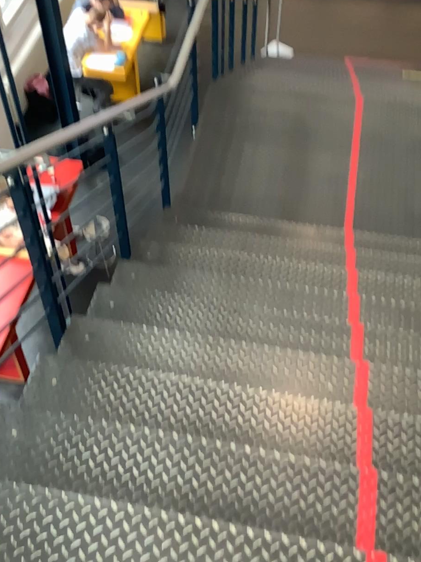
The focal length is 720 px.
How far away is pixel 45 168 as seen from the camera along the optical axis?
2581 millimetres

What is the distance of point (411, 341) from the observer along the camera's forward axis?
3099 mm

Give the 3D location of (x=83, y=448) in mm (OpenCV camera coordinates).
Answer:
(-379, 498, 2202)

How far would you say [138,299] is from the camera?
3.23 meters

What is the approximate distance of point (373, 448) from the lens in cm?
232

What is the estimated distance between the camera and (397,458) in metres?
2.27

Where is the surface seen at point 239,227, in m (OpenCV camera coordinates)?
(0.17, -0.33, 4.37)

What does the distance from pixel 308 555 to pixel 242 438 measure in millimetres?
536

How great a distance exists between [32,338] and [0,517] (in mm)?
831

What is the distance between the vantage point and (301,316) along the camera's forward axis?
3223 mm

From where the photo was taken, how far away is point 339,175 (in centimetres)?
488

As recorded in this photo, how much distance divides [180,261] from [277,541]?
2.05 meters

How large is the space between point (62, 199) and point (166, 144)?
2.00 meters

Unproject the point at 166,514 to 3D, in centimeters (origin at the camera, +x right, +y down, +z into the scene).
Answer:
(-12, 62, 197)

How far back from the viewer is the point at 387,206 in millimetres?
4722

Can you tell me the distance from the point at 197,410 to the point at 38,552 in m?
0.78

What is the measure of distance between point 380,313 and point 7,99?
6.35 feet

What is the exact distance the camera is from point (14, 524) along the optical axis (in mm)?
1880
